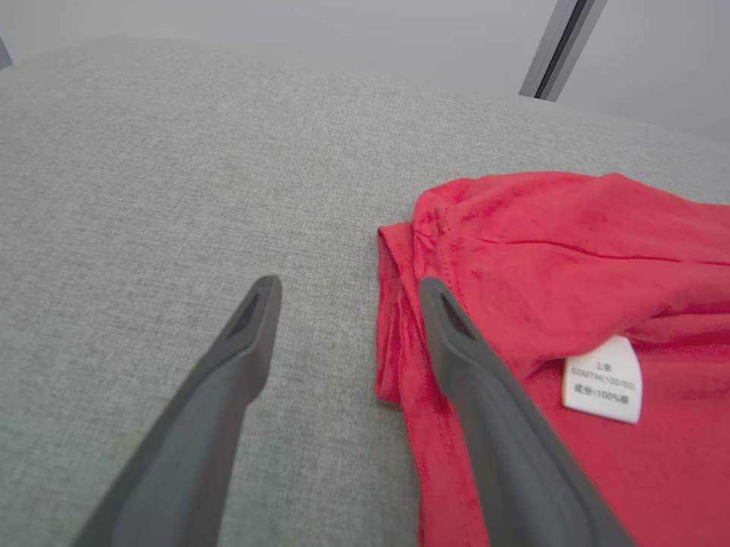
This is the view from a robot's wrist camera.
For the white care label at pixel (x=602, y=373), the width is 3 centimetres.
